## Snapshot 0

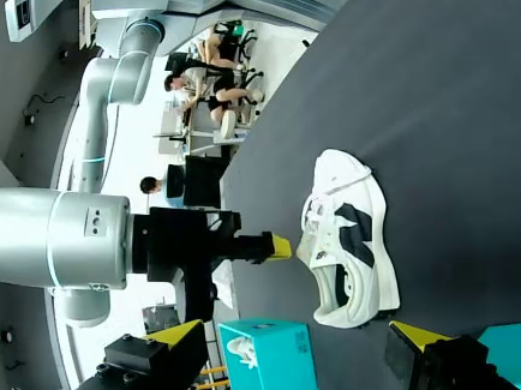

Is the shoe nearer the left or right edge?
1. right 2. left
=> 1. right
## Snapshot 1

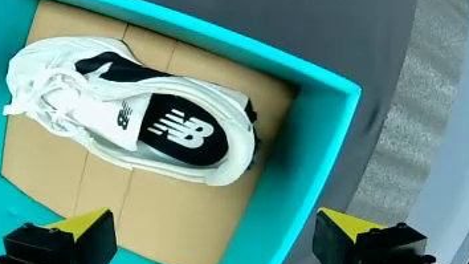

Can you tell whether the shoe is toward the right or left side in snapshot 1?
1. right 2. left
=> 2. left
